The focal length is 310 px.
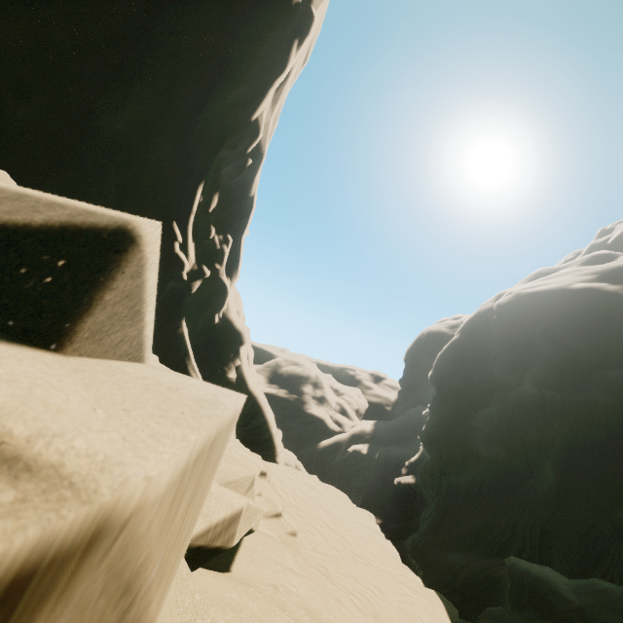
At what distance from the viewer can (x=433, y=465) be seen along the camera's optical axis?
1421 inches

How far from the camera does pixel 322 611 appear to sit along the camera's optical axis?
2.64 m

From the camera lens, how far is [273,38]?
10.9 metres

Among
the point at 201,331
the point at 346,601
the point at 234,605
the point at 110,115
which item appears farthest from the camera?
the point at 201,331

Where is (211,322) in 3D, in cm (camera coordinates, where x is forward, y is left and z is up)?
(2023, 648, -73)

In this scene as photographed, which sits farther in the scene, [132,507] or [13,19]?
[13,19]

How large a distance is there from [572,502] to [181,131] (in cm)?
3017

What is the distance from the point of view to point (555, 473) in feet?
72.9

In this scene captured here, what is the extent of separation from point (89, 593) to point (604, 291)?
1351 inches

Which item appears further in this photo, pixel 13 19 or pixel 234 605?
pixel 13 19

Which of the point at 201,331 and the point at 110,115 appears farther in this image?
the point at 201,331

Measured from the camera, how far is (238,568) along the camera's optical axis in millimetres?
2740

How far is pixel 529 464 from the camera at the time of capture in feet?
84.9

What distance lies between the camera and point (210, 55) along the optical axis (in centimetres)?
1002

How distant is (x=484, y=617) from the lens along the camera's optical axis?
14352 mm

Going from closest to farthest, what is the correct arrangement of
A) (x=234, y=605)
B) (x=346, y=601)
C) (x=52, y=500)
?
1. (x=52, y=500)
2. (x=234, y=605)
3. (x=346, y=601)

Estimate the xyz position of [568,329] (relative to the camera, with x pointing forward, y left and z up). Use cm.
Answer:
(2478, -2048, -143)

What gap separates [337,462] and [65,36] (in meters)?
71.8

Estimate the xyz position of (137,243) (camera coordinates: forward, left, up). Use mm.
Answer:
(515, 287, 112)

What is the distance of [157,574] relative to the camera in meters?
0.42

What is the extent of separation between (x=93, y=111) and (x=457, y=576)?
3204 centimetres

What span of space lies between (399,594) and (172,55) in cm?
1945

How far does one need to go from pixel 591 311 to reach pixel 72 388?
32868 mm
